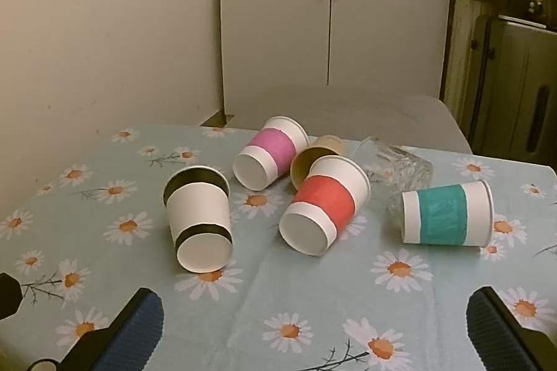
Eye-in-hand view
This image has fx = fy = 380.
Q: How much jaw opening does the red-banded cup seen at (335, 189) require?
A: approx. 5.9 cm
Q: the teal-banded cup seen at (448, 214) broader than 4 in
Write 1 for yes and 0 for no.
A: 0
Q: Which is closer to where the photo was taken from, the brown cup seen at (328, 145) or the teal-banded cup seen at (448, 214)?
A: the teal-banded cup
